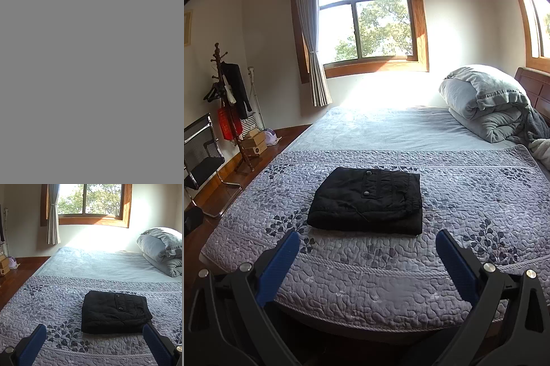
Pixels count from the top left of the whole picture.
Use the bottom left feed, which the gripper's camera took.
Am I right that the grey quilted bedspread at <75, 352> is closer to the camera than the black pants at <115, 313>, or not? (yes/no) Yes.
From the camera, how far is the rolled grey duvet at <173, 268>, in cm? 104.4
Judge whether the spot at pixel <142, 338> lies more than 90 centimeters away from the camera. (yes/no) No.
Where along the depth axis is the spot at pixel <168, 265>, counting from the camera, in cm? 105.8
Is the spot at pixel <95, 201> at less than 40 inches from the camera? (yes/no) No.
